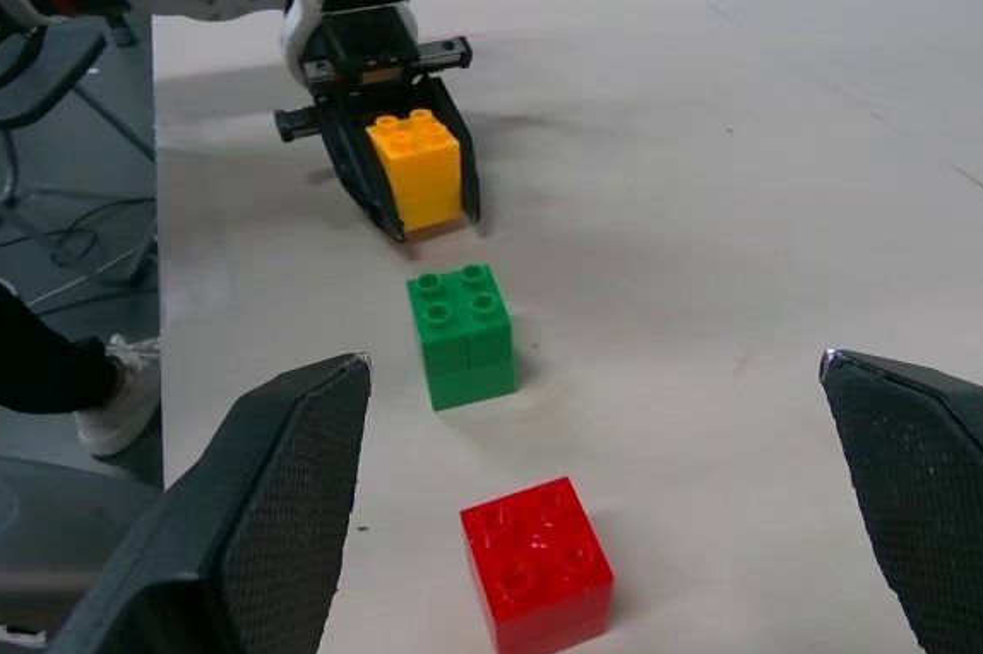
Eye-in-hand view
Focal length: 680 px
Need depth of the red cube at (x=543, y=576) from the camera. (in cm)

15.8 cm or so.

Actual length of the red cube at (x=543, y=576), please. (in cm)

I'd say 4.4 cm.

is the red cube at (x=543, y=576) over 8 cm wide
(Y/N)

N

